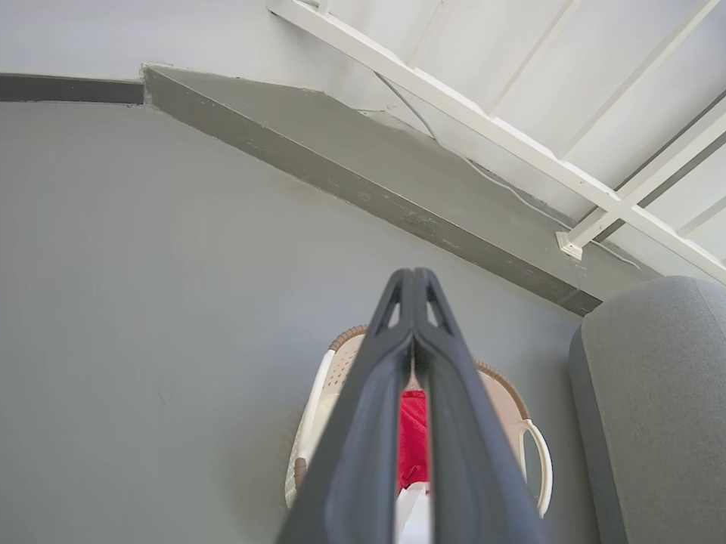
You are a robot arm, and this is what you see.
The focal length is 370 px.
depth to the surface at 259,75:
76.4 centimeters
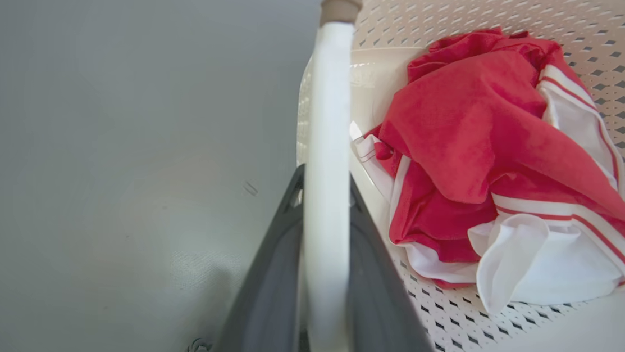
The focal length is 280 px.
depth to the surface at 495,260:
16.9 centimeters
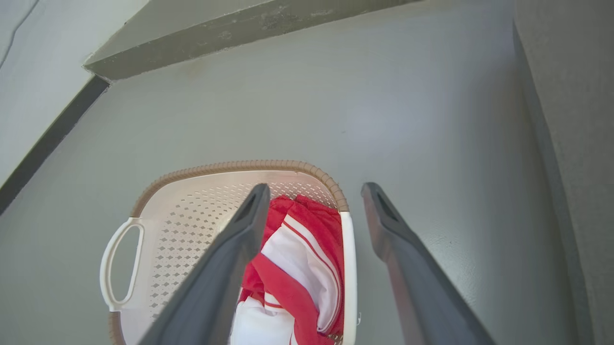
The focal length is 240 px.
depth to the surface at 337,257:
27.0 centimeters
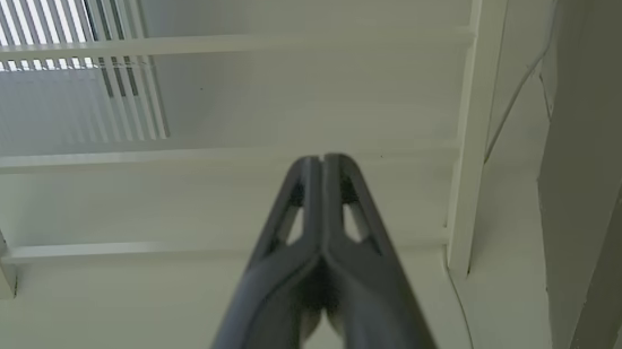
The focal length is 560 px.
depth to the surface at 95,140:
100.0 centimeters
